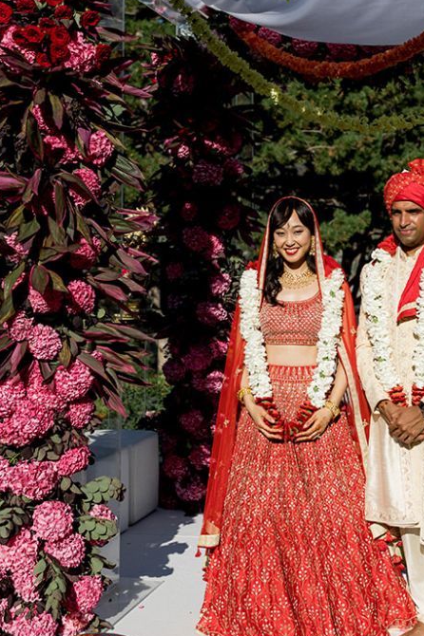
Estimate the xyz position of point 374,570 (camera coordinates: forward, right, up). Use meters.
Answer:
(4.89, 0.78, -1.21)

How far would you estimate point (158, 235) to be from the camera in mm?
7427

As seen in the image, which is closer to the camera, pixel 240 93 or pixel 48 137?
pixel 48 137

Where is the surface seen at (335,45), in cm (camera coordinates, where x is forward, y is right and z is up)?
(673, 84, 188)

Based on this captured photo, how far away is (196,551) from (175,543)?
0.26 m

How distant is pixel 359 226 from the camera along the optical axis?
654 inches

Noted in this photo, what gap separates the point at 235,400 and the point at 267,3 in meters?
2.53

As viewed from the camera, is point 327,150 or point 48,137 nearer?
point 48,137

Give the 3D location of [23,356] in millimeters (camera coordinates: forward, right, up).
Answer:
(4635, -859, -173)

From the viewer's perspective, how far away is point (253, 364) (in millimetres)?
4951

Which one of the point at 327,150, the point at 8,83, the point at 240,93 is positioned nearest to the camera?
the point at 8,83

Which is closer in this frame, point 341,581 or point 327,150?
point 341,581

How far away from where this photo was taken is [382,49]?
7.31 meters

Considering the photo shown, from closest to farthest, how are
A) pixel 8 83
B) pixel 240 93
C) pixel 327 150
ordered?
pixel 8 83 < pixel 240 93 < pixel 327 150

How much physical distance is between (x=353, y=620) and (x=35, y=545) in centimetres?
150

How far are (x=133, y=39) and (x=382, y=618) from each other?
304 cm

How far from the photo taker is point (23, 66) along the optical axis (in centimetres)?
435

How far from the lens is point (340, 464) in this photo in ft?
16.3

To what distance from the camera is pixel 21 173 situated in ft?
15.2

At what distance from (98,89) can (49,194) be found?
0.54m

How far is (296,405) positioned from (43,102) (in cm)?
189

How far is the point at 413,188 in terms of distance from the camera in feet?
15.1

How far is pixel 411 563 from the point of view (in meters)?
4.89
